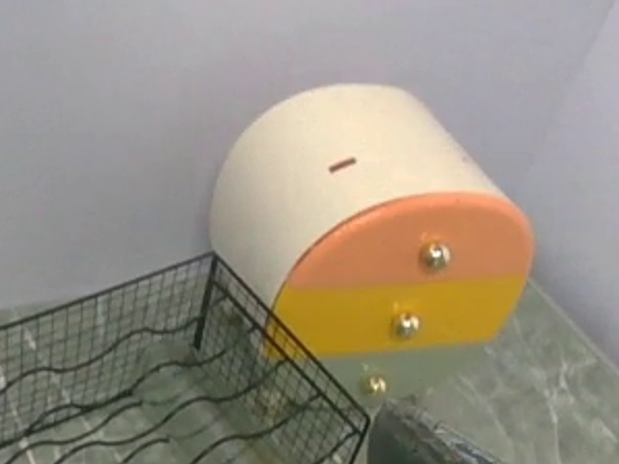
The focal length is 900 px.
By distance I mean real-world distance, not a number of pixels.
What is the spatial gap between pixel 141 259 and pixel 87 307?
0.073 m

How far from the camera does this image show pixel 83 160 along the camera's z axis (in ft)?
2.556

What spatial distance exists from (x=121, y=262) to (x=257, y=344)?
0.212 meters

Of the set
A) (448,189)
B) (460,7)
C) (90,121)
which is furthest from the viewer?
(460,7)

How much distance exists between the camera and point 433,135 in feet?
2.564

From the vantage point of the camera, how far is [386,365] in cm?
79.2

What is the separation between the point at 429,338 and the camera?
2.577ft

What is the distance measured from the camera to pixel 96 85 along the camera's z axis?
741 mm

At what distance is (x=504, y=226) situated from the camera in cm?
73.4

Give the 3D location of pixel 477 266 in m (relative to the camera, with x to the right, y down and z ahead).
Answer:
(0.129, 0.029, 0.750)

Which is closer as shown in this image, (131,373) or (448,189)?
(448,189)

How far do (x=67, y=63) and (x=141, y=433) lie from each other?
0.322 m

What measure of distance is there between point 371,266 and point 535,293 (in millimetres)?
416

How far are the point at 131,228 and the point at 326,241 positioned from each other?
0.257 m

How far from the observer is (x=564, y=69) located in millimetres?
1027

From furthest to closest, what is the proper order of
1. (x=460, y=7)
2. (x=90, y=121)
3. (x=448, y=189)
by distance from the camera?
(x=460, y=7)
(x=90, y=121)
(x=448, y=189)

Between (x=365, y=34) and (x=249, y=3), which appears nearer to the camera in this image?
(x=249, y=3)

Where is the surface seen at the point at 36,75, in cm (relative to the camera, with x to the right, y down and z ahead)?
(-22.1, -12.7, 70.7)

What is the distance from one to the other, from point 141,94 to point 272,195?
0.148 m

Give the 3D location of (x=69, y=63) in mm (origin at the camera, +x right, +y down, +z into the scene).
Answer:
(-195, -137, 715)

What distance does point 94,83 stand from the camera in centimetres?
73.8

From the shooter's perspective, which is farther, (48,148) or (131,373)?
(131,373)

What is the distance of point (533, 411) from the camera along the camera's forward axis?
0.913m
